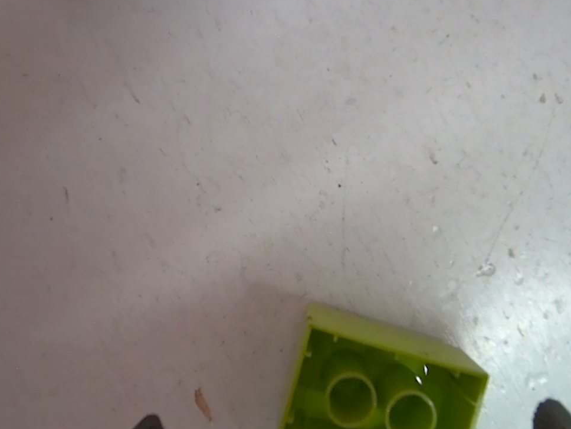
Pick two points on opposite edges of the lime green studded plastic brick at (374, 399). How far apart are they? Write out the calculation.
Actual size ≈ 4.7 cm
Edge pixels: (294, 376), (473, 428)
Size in the image = √((473 − 294)² + (428 − 376)²) = 186 px
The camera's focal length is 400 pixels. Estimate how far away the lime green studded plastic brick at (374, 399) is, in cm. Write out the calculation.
Distance = focal length × actual size ÷ size in the image = 400 × 4.7 ÷ 186 = 10.1 cm
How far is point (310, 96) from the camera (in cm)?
11.9
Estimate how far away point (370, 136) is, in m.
0.120
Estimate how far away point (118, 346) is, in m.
0.120
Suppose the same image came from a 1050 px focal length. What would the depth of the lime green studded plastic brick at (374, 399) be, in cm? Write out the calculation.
Distance = focal length × actual size ÷ size in the image = 1050 × 4.7 ÷ 186 = 26.5 cm
